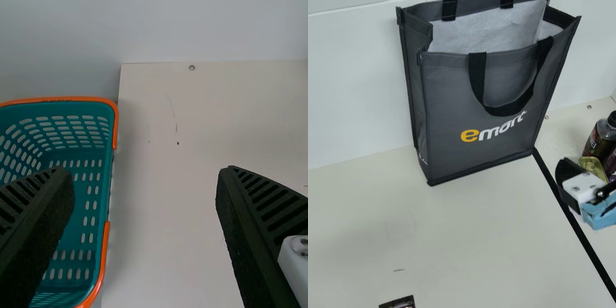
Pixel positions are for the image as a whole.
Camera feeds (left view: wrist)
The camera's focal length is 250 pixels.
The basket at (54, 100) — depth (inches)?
20.1 inches
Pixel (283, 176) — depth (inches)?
17.9 inches
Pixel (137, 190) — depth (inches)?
18.1 inches
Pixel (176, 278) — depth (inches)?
15.4 inches
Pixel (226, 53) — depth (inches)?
22.5 inches
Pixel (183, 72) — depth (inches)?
22.8 inches
